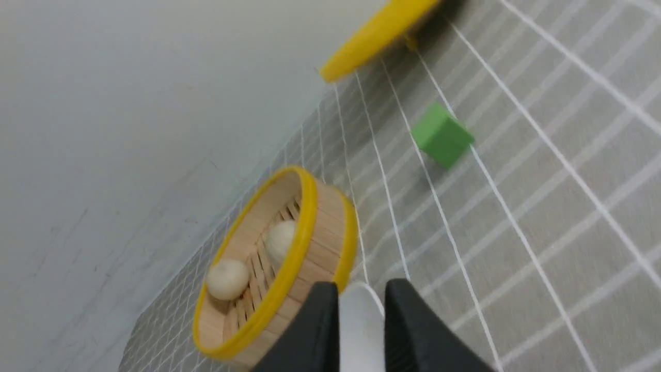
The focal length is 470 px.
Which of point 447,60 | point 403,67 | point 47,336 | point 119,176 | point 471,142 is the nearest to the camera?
point 471,142

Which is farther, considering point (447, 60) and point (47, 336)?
point (47, 336)

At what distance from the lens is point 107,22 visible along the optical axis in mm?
709

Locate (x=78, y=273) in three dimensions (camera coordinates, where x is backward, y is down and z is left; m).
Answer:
(-0.962, 0.160, 0.535)

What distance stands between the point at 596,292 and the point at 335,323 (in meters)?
0.216

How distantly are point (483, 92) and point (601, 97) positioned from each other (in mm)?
127

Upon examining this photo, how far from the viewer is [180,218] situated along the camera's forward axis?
92.6 centimetres

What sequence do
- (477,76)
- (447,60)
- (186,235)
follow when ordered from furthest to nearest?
(186,235), (447,60), (477,76)

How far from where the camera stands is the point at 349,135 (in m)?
0.641

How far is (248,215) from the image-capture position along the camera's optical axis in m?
0.609

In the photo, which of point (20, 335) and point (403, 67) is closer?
point (403, 67)

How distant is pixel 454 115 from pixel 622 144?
7.14 inches

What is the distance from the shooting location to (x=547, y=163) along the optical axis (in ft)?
1.086

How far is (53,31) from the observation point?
704 mm

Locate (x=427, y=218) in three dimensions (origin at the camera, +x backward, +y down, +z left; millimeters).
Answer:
(-412, 21, -77)

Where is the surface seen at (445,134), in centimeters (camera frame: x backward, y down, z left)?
(-40.0, -5.1, -9.0)

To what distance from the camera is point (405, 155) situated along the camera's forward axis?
0.492 metres

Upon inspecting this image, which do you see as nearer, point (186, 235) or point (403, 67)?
point (403, 67)

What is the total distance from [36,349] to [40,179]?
474mm

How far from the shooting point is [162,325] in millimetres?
871

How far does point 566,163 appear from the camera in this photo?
31.7 cm

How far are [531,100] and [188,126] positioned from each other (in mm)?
613

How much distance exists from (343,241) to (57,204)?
652 mm
